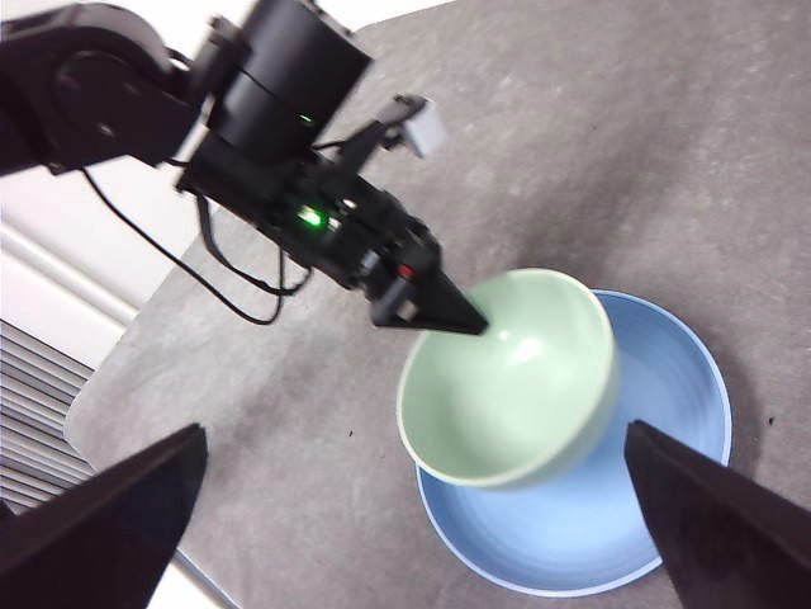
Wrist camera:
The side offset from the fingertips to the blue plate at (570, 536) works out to 3.6 inches to the right.
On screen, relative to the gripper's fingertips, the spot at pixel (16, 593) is lower.
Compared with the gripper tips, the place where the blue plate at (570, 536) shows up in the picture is lower.
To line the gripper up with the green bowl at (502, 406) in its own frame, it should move 2.2 inches to the right and 5.0 inches down.
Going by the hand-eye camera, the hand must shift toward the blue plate down.
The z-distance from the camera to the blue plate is 13.2 inches.
